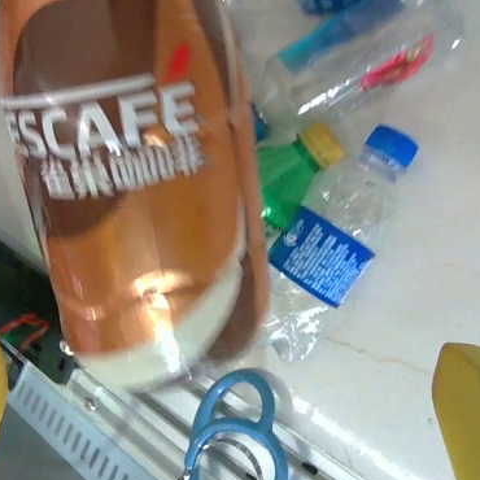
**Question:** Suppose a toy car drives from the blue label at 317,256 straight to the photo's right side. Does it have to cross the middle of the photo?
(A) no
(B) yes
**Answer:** (A) no

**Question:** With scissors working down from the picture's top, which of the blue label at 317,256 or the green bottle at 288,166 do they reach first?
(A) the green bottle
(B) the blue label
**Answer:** (A) the green bottle

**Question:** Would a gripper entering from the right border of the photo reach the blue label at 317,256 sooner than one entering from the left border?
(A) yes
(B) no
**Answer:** (A) yes

